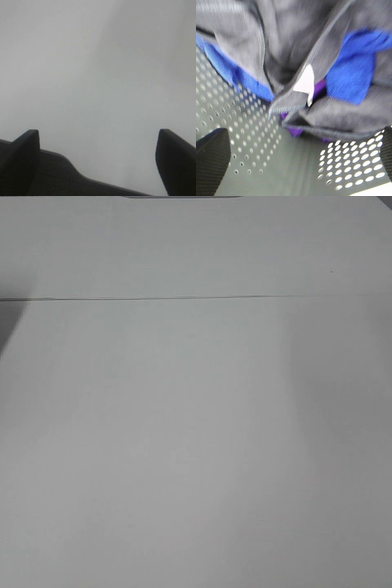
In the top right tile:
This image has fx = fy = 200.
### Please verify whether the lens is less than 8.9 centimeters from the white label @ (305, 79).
no

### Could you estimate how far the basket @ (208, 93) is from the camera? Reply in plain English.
21.1 centimeters or so.

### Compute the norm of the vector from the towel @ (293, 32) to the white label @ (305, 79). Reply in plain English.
The distance is about 5.7 centimeters.

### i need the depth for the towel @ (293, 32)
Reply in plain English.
The camera is 19.3 centimeters from the towel @ (293, 32).

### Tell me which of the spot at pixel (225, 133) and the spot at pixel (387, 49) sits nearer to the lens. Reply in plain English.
I'd say the spot at pixel (225, 133).

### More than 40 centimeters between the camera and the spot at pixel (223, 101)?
no

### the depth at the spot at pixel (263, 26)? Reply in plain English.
It's roughly 19.1 centimeters from the lens.

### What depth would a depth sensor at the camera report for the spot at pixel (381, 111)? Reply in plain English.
I'd say 20.4 centimeters.

